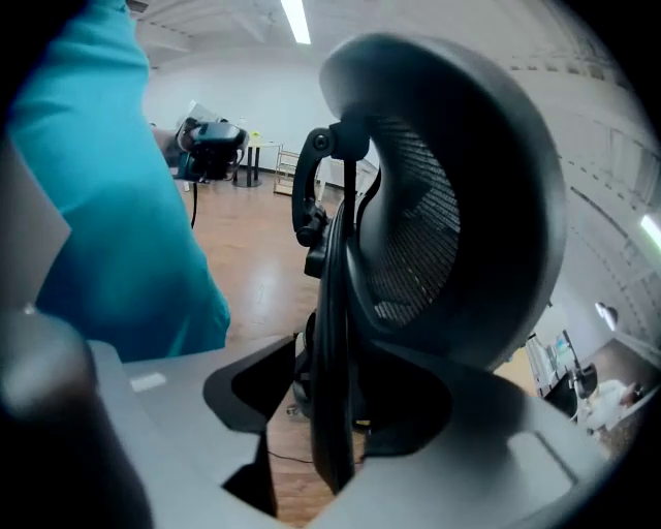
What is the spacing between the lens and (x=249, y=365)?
0.062 m

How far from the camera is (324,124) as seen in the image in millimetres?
2638
